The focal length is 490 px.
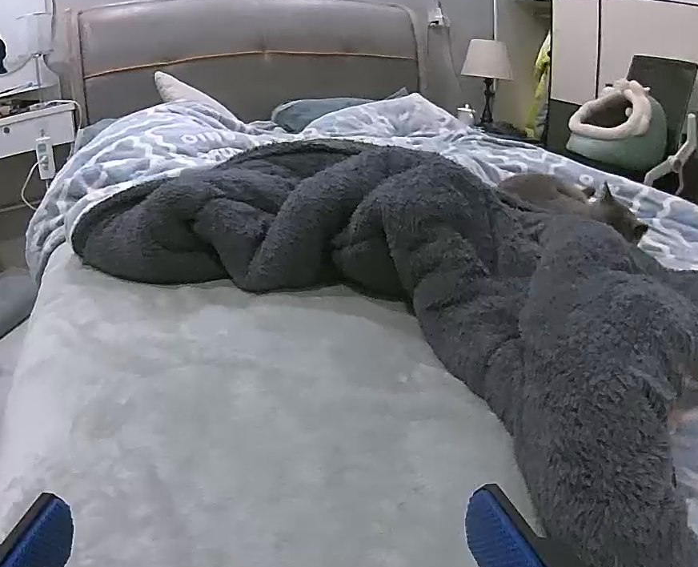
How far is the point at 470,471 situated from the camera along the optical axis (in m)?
0.32

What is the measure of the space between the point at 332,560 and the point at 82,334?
14.95 inches

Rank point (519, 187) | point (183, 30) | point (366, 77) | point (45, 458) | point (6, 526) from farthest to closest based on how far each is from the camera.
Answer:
point (366, 77), point (183, 30), point (519, 187), point (45, 458), point (6, 526)

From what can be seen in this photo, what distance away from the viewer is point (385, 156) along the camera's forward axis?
1.857 feet

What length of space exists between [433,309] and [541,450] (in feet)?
0.72

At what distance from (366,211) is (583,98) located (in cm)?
219.9

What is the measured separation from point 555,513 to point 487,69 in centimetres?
250.4

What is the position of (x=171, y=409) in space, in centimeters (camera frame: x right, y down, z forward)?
(-14.2, 10.0, 36.7)

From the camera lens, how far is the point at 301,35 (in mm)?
1902

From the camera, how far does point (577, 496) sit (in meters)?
0.22

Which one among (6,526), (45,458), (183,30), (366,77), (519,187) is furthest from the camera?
(366,77)

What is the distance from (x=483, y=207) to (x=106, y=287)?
1.553 feet

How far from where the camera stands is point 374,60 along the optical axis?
6.786 ft

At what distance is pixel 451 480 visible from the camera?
31.2 cm

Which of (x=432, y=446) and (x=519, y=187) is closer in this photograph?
(x=432, y=446)

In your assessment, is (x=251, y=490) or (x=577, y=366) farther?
(x=251, y=490)

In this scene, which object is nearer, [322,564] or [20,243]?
[322,564]

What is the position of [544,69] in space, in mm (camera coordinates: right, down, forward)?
(1126, -1212, 2423)

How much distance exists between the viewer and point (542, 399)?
28.2 cm

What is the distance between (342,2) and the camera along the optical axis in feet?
6.51

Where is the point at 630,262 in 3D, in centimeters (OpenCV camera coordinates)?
(27.9, -2.9, 42.8)

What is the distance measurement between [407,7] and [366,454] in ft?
7.95

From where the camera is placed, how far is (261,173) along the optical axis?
0.65m
